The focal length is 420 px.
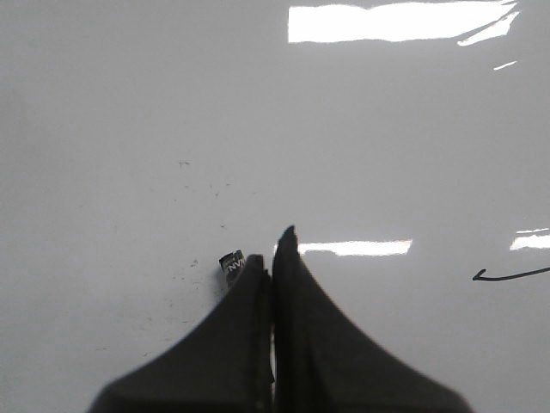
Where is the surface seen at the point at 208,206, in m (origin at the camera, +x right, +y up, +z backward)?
(-0.063, -0.018, -0.393)

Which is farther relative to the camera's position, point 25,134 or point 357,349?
point 25,134

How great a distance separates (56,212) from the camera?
1.258 ft

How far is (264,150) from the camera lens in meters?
0.407

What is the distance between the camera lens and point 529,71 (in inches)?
17.53

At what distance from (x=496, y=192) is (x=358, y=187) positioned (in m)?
0.137

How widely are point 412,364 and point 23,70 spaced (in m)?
0.451

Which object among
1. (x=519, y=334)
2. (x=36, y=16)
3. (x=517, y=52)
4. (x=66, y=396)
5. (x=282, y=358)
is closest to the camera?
(x=282, y=358)

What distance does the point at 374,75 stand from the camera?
430 millimetres

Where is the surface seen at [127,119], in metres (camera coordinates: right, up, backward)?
(-0.141, 0.065, -0.404)

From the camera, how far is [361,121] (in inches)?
16.54

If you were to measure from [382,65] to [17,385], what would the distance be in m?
0.440

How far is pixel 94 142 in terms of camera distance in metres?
0.398

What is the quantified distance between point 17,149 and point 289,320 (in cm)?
39.1

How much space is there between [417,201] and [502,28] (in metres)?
0.214

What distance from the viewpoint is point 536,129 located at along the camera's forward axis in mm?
434

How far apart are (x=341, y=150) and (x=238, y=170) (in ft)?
0.338

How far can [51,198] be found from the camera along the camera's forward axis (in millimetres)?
386

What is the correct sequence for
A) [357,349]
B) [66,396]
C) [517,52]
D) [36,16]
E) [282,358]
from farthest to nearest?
[517,52] → [36,16] → [66,396] → [282,358] → [357,349]

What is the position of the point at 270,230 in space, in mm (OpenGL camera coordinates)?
(-5, -40, -393)

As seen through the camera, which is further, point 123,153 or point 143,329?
point 123,153

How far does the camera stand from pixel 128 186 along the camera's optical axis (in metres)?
0.392

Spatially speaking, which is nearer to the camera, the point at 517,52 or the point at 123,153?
the point at 123,153
